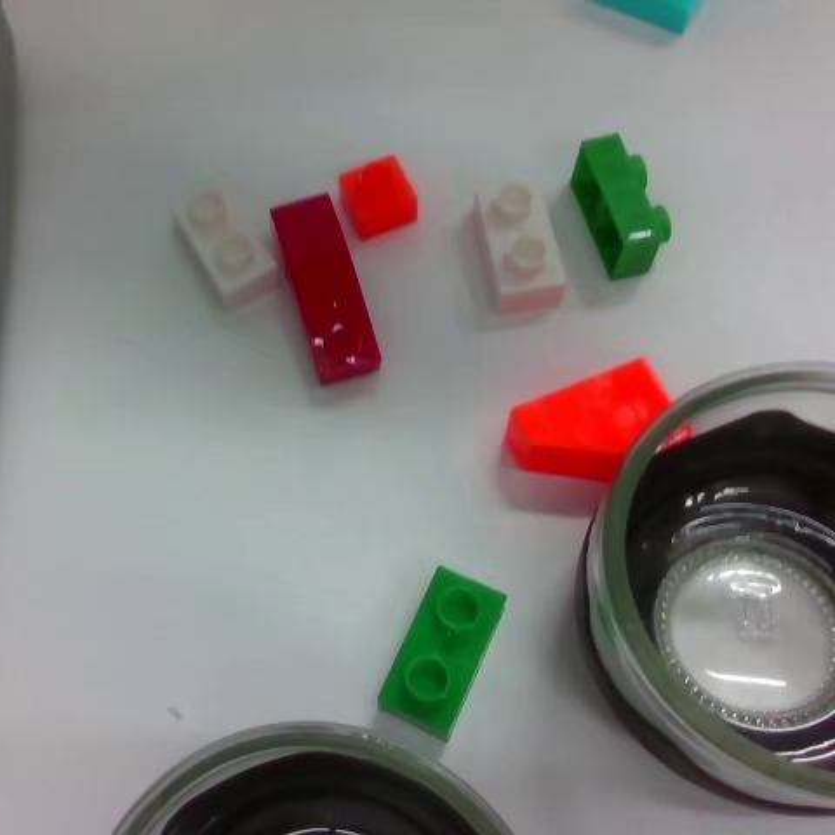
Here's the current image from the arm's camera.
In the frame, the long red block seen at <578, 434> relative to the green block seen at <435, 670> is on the right.
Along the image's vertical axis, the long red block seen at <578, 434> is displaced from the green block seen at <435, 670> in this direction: up.
